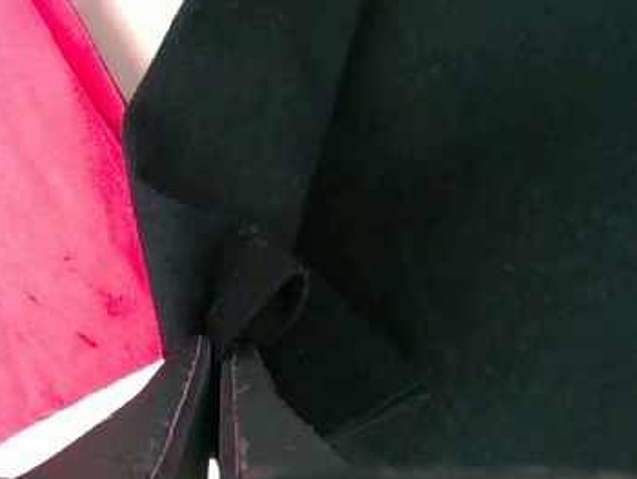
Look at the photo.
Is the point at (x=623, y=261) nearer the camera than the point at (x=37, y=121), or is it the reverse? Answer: The point at (x=37, y=121).
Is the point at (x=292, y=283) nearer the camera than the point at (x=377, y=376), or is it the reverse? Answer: The point at (x=292, y=283).
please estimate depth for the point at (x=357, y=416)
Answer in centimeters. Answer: 22.2 cm.
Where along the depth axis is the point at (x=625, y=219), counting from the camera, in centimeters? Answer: 22.5 cm.
